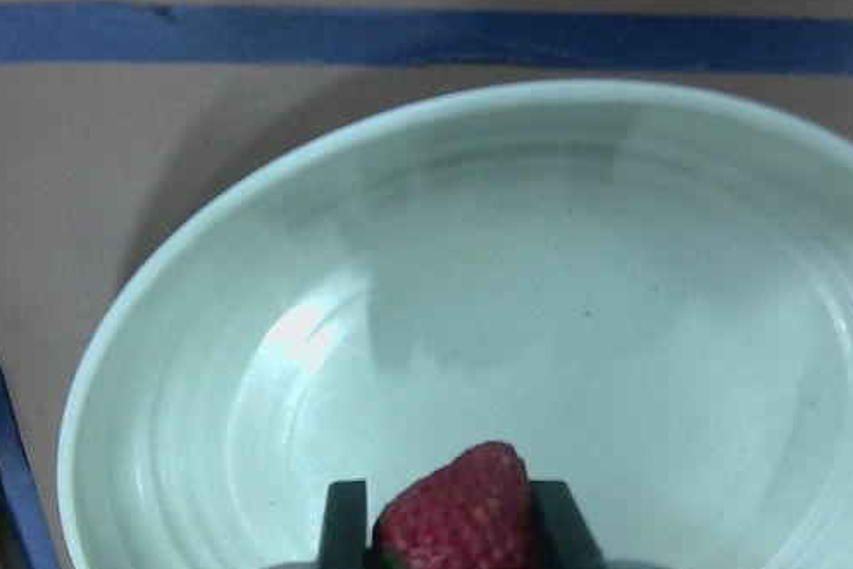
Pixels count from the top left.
How big is the gap between the gripper tips and the strawberry at <450, 557>? No need to be exact. -> 3 centimetres
How big is the gap between the gripper tips and the plate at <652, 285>? No need to be exact. -> 6 centimetres
